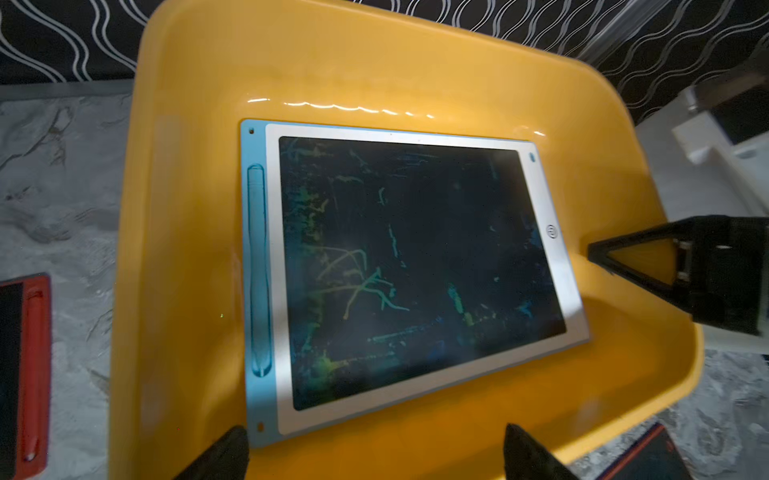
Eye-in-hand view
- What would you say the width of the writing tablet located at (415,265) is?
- about 20.1cm
